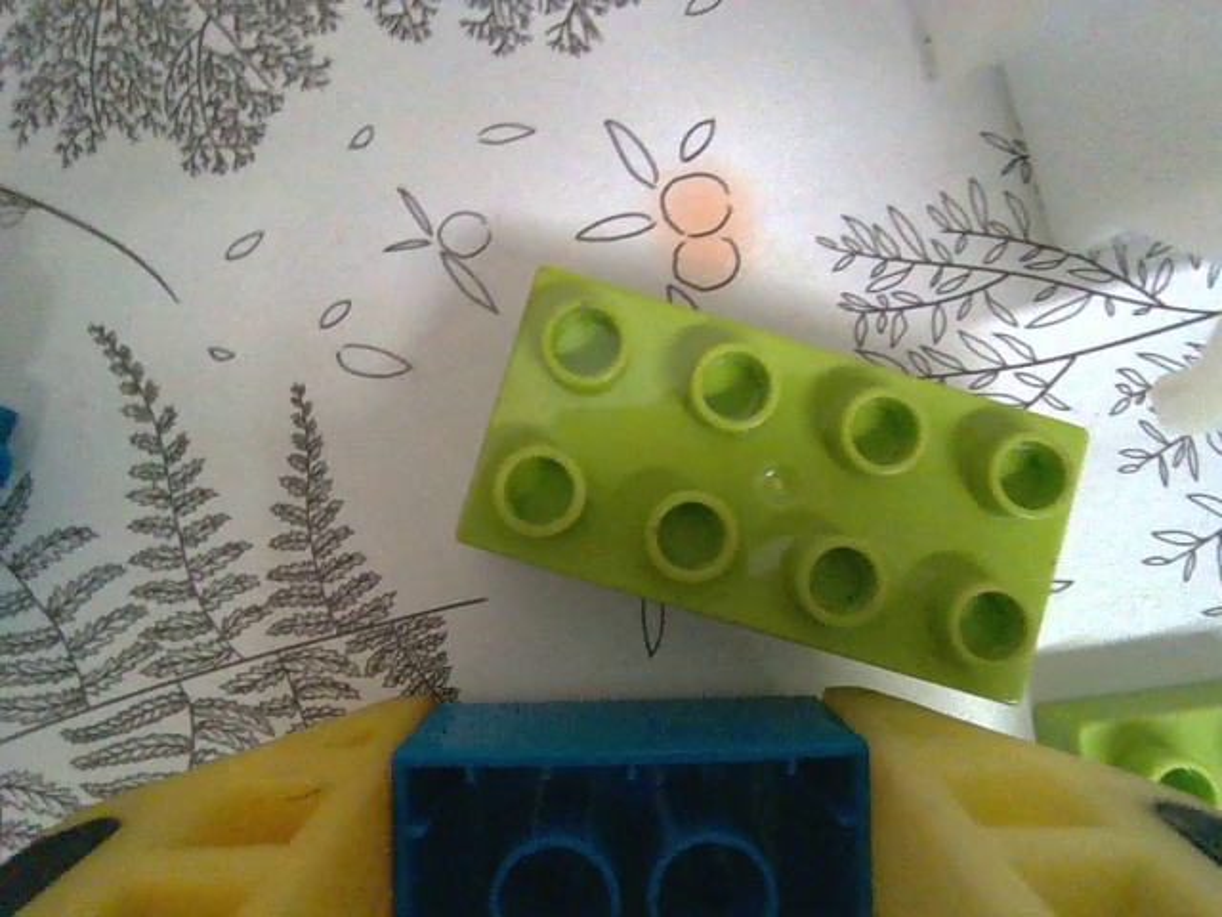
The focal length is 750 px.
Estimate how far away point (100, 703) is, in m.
0.096
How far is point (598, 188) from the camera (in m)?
0.101
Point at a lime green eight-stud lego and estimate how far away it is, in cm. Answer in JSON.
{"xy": [774, 505], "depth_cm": 7.8}
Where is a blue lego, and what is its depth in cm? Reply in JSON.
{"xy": [631, 812], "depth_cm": 7.7}
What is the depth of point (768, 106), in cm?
10.2
